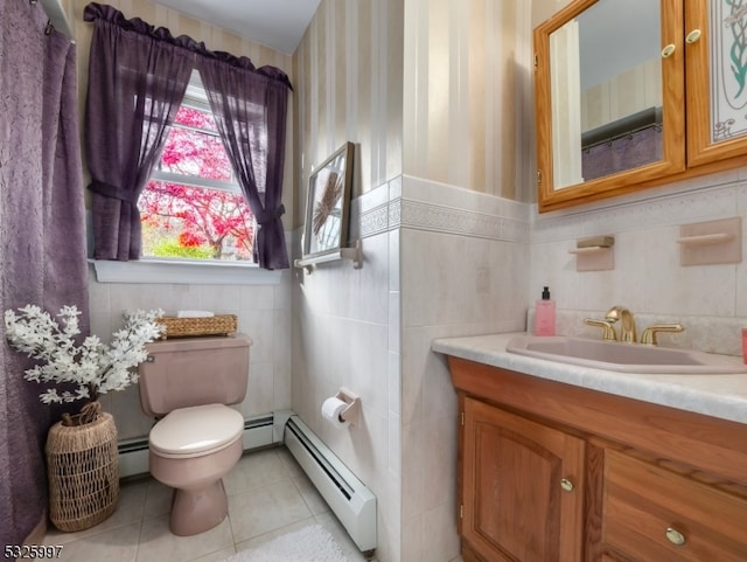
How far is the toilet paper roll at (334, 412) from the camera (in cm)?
142.5
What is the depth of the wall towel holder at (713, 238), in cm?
100.4
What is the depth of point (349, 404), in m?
1.433
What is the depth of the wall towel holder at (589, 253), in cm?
128.2
